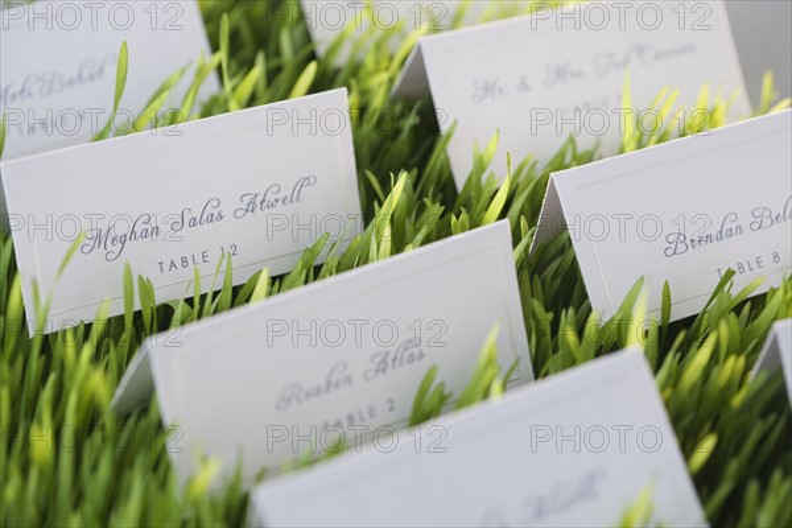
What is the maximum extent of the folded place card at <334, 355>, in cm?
About 9.3 centimeters.
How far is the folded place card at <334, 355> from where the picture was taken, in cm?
About 33.6 centimeters.
